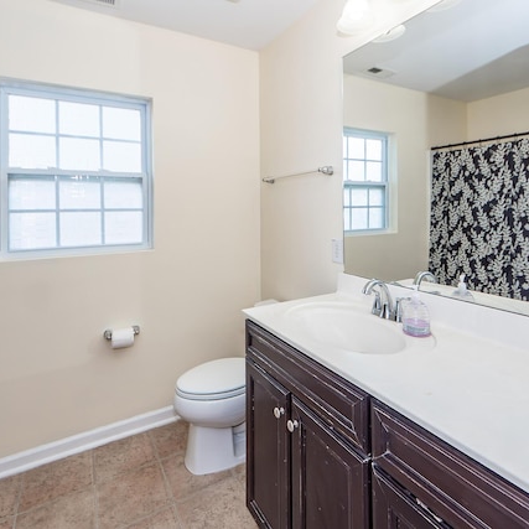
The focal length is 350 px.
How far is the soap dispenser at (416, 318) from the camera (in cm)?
126.1
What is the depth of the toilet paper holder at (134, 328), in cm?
204.2
